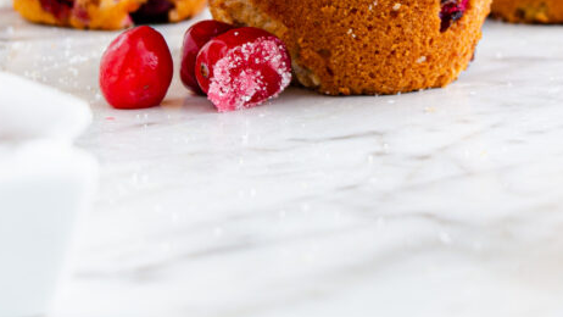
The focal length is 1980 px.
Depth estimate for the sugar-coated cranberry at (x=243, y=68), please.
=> 17.5 in
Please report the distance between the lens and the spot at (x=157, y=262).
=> 14.1 in
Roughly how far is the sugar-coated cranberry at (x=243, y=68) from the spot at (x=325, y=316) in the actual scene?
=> 4.2 in
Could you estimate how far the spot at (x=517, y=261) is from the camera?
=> 14.1 in
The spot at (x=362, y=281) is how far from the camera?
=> 13.9 in
